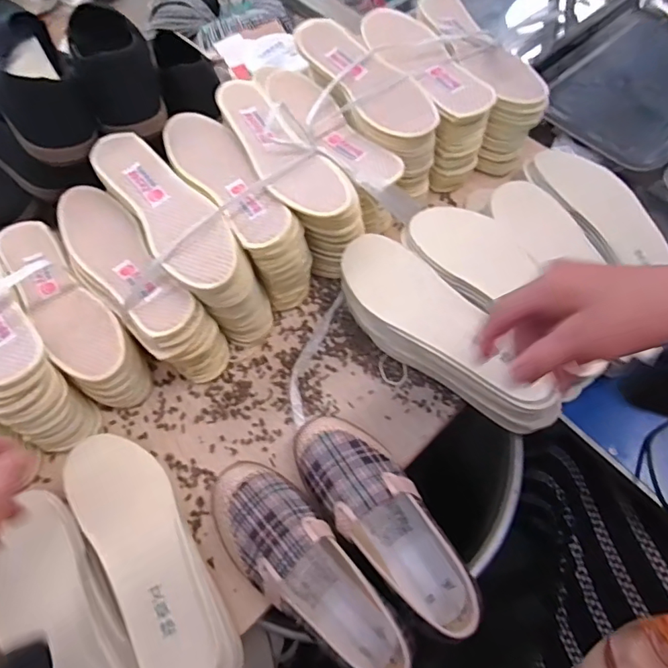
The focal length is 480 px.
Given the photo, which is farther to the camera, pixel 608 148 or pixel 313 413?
pixel 608 148

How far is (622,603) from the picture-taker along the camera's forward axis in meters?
0.491

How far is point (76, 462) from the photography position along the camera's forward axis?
1.546 feet

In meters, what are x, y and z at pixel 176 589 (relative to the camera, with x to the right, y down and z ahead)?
(-0.136, 0.223, 0.416)

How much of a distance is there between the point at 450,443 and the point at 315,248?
0.456m

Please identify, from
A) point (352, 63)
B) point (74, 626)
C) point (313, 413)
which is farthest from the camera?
point (352, 63)

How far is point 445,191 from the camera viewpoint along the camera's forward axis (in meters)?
0.668

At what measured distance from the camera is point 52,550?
1.426 feet

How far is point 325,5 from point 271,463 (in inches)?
38.42

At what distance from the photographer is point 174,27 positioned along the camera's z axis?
5.845 ft

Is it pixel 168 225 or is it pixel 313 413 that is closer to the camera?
pixel 168 225

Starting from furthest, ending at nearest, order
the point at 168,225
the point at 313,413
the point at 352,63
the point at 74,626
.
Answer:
the point at 352,63 > the point at 313,413 > the point at 168,225 > the point at 74,626

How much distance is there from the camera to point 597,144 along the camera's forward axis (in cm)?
68.3

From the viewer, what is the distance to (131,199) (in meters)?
0.503

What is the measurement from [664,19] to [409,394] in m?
0.808

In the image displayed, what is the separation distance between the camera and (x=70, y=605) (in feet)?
1.352

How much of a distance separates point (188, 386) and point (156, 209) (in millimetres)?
199

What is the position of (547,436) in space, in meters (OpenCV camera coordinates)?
(0.304, 0.146, 0.677)

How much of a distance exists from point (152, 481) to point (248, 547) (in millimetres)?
112

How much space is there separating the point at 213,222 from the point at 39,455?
31.6 centimetres

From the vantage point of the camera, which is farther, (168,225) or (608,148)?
(608,148)

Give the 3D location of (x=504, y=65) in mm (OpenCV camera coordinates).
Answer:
(221, -346, 634)

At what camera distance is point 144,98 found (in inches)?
22.13
